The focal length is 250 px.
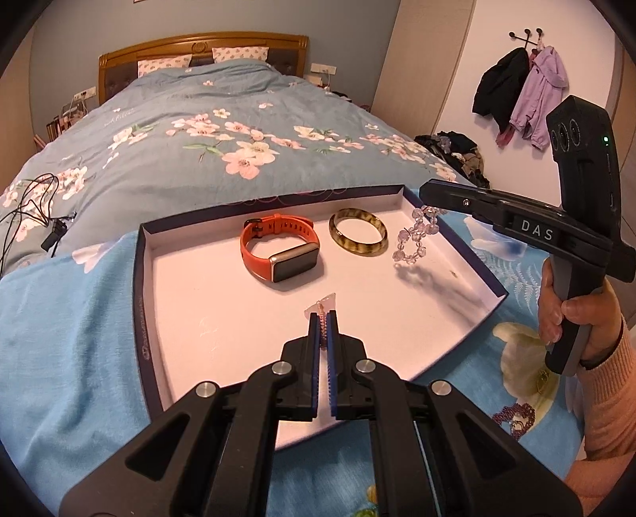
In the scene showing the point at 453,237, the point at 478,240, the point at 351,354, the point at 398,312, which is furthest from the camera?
the point at 478,240

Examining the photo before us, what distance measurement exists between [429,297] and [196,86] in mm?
1457

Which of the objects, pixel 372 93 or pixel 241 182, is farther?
pixel 372 93

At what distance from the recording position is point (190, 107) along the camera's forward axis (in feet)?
1.998

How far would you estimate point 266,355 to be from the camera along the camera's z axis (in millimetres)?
149

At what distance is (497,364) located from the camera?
16.8 centimetres

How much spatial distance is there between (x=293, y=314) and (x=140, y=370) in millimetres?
113

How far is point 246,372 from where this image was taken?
0.451ft

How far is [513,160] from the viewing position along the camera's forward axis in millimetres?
1139

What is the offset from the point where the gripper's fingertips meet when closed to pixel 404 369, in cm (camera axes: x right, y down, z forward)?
(6.1, 4.8, 2.7)

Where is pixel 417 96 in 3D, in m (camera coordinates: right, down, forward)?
(0.847, -1.401, 1.699)

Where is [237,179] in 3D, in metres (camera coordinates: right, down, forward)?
(-0.141, -0.129, 0.385)

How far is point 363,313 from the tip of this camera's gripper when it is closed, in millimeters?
66

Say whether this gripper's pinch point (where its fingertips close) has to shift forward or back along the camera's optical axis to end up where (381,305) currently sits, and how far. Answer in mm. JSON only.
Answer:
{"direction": "forward", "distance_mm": 64}

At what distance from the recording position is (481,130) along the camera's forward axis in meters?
1.294

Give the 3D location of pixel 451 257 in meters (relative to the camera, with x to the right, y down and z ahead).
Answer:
(0.148, 0.002, 0.250)

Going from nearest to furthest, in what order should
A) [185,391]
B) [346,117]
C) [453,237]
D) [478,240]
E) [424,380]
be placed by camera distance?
[185,391] → [424,380] → [453,237] → [478,240] → [346,117]

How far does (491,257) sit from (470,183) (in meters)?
0.562

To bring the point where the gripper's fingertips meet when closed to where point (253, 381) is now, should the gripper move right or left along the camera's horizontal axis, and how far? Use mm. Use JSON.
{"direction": "left", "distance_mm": 22}

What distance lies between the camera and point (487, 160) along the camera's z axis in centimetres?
133.0

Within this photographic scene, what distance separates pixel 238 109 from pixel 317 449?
3.072 feet

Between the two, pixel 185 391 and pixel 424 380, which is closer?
pixel 185 391

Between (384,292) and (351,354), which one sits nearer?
(351,354)

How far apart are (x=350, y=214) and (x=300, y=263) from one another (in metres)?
0.105

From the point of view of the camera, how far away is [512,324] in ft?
0.670

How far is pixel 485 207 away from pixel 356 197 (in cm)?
15.7

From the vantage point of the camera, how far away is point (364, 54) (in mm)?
1770
